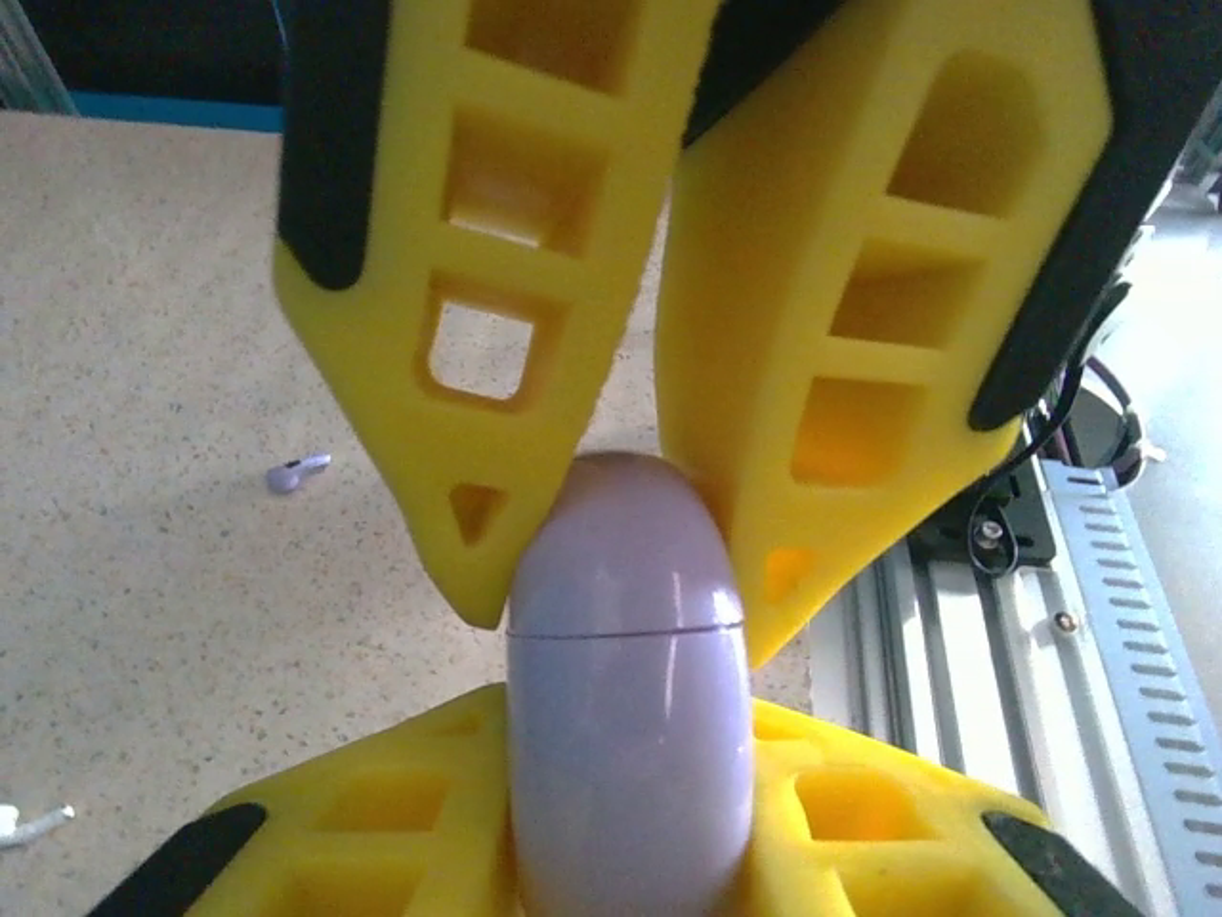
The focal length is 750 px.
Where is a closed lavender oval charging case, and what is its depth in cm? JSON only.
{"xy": [629, 709], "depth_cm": 5.4}
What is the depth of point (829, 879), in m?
0.05
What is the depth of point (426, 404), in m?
0.06
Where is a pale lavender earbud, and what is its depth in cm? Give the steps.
Position in the image: (296, 472)
Edges: (269, 484), (326, 465)
Apparent size = sqrt((326 - 269)**2 + (484 - 465)**2) = 60 px
Real size ~ 3.0 cm
Distance = focal length * real size / apparent size = 750 * 3.0 / 60 = 37.5 cm
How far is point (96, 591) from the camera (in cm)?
34.8
